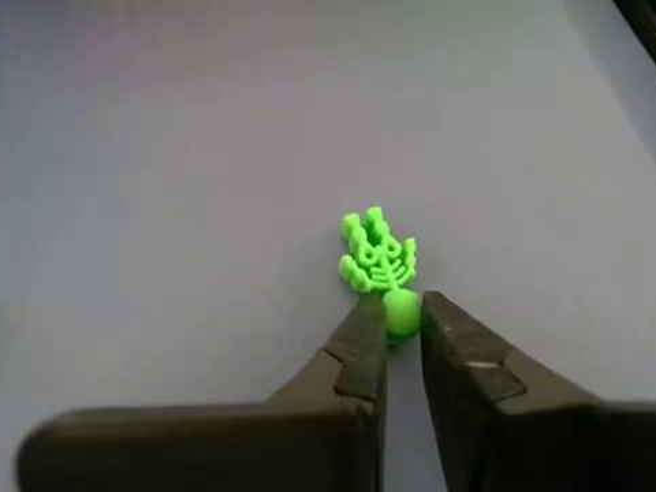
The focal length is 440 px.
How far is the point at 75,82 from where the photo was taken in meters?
0.136

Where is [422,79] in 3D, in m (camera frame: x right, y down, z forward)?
(0.032, -0.056, 0.149)

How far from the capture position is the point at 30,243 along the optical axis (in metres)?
0.117

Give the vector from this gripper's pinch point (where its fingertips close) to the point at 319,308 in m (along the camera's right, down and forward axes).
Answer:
(-0.020, -0.002, 0.008)

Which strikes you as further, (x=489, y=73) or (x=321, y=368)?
(x=489, y=73)

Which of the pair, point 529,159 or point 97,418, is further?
point 529,159

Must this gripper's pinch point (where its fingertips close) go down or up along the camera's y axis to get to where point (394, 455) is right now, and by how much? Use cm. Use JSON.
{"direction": "down", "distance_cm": 3.1}

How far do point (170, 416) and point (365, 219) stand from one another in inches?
3.45

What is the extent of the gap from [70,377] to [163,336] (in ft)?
0.071

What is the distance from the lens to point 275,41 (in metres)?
0.149

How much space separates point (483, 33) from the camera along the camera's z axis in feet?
0.521

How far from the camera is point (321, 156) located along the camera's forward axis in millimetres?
134

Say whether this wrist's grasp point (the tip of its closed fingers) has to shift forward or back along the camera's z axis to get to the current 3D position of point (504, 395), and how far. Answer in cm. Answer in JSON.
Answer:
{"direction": "back", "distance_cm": 4.9}

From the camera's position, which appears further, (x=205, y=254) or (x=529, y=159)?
(x=529, y=159)

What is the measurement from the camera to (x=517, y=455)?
52mm

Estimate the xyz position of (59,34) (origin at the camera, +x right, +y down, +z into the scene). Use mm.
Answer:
(-83, -65, 142)

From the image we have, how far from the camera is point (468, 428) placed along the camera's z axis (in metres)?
0.070

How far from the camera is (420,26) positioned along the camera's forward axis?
157 millimetres

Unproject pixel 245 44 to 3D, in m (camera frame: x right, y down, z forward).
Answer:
(-0.027, -0.066, 0.147)

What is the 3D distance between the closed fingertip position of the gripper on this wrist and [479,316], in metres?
0.025

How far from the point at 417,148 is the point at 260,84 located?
5.3 cm

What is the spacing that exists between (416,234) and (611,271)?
2.35 inches

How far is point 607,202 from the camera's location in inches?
5.33

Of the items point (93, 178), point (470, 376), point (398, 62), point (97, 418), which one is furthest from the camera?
point (398, 62)

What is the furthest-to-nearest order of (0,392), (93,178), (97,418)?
1. (93,178)
2. (0,392)
3. (97,418)

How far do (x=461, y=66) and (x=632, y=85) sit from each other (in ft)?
0.216

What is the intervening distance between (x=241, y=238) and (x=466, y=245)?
0.207ft
